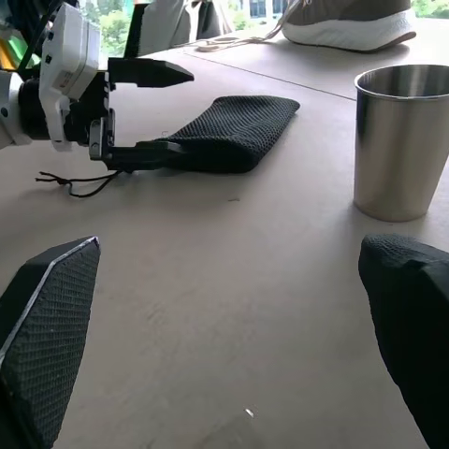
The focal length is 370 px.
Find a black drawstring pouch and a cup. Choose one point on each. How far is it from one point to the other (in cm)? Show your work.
Black drawstring pouch: at (237, 131), depth ~ 35.8 cm
Cup: at (411, 107), depth ~ 20.5 cm
Difference in the image plane ~ 8.3 cm
Depth difference = 35.8 - 20.5 = 15.3 cm
Total distance = sqrt(difference in the image plane**2 + depth difference**2) = sqrt(8.3**2 + 15.3**2) = 17.4 cm
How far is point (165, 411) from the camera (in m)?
0.161
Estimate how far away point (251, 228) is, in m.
0.257
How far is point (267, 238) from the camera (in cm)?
24.6
